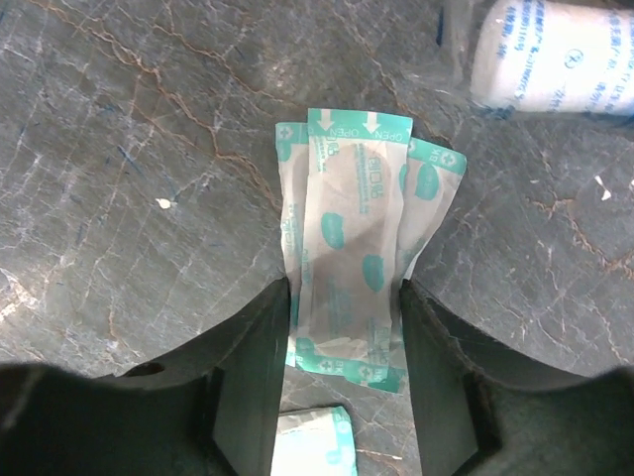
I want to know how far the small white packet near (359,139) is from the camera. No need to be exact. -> 0.13m.
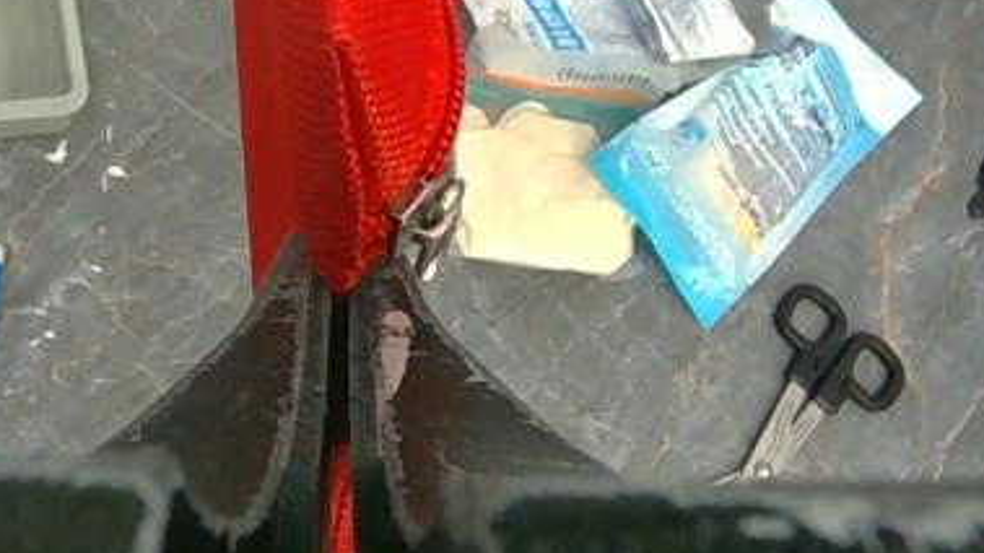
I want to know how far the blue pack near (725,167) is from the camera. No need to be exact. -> 0.51m.
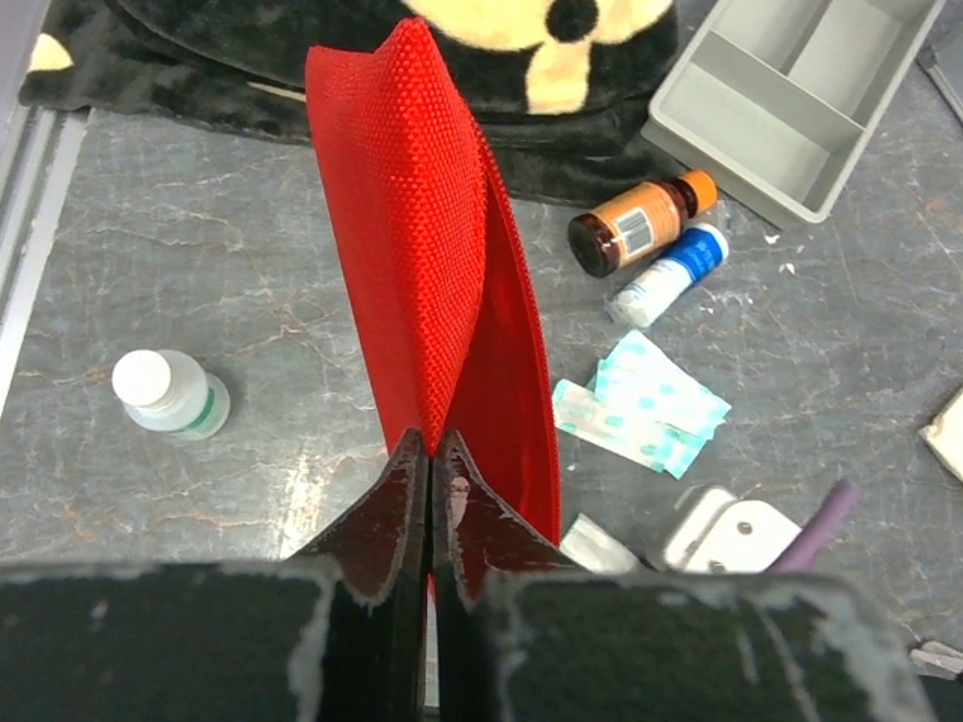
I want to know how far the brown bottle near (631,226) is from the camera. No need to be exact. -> 0.42m.
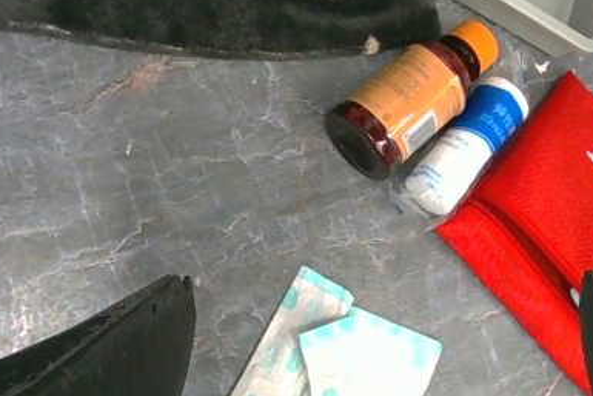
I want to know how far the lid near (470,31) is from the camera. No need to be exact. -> 0.36m.
